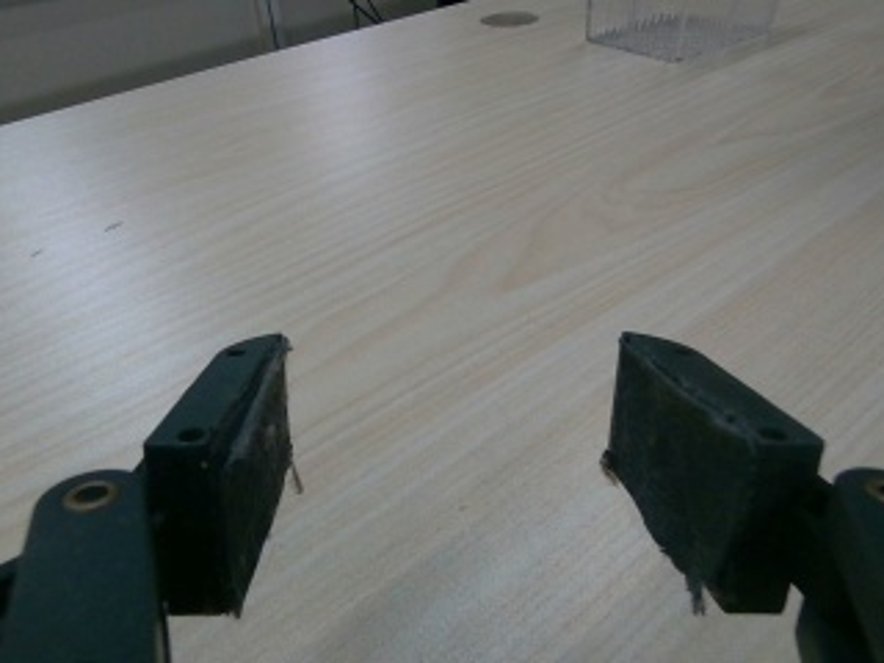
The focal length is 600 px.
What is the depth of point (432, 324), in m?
0.197
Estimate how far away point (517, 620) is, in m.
0.122
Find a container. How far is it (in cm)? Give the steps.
Position in the image: (672, 31)
Edge pixels: (587, 30), (769, 30)
Span in pixels = 769 − 587 = 182 px
Real span ≈ 11.7 cm
Distance from the camera = focal length × real span ÷ span in pixels = 600 × 11.7 ÷ 182 = 38.6 cm
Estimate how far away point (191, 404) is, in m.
0.077
